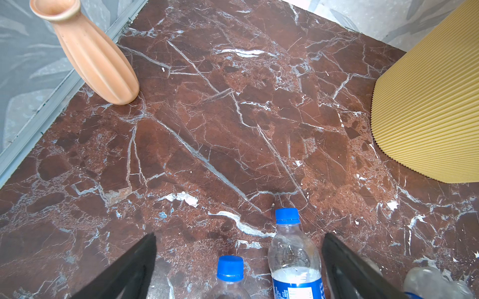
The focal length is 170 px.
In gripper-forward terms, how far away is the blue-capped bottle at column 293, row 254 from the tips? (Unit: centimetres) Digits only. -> 5.8
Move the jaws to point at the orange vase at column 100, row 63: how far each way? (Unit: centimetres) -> 15.8 left, then 8.3 up
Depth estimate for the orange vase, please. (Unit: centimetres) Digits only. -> 19.6
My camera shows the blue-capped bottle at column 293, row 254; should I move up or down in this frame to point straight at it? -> down
